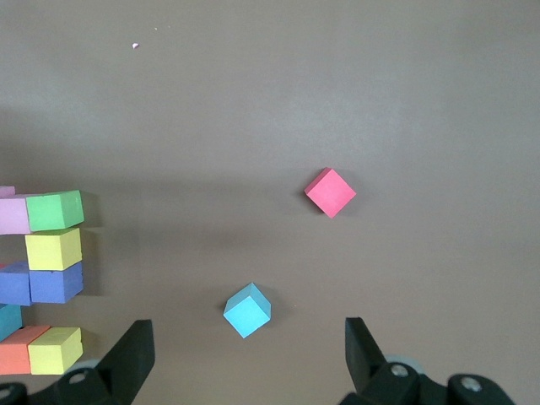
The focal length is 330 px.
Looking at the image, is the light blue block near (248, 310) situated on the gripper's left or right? left
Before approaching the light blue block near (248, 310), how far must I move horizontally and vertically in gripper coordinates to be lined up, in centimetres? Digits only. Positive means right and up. [-2.7, -17.2]
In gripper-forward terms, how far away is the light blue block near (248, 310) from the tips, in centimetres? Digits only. 39.0
